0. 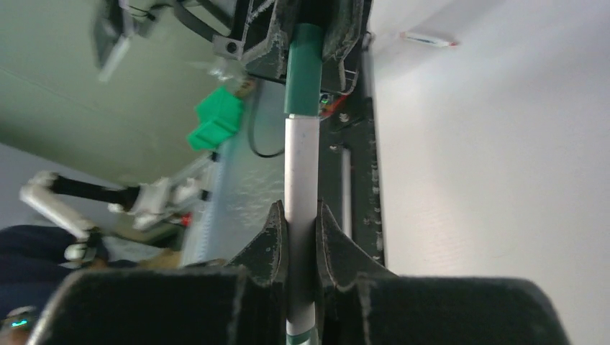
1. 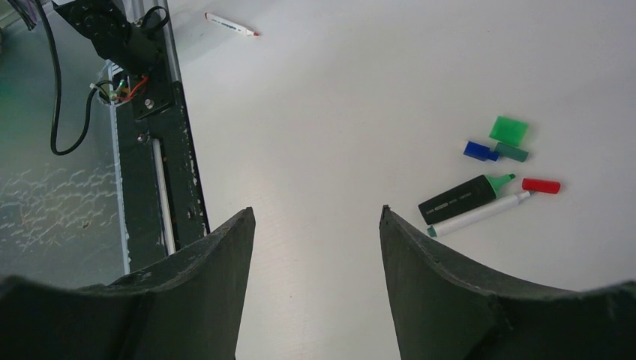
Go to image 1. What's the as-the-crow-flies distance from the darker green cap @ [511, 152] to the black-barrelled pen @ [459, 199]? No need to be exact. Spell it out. seven centimetres
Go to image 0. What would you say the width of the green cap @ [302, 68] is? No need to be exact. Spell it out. one centimetre
